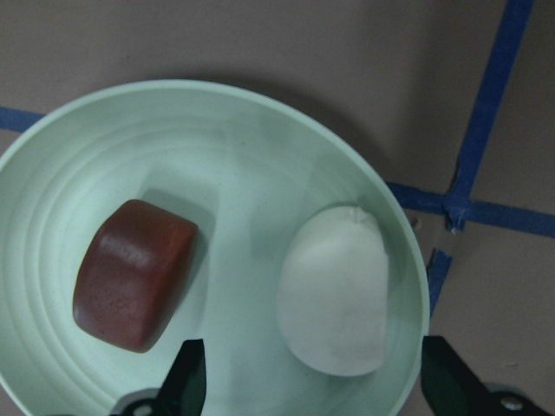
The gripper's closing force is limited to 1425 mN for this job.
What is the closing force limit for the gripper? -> The closing force limit is 1425 mN.
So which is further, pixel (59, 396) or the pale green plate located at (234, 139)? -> pixel (59, 396)
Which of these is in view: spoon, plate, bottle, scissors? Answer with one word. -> Plate
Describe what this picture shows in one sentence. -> A pale green plate holding a reddish-brown bun-like item and a white one sits on a greyish-brown surface marked with blue tape, with dark gripper fingers at the bottom edge.
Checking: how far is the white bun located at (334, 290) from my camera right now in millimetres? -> about 154 mm
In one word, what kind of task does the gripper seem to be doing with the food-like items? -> Picking
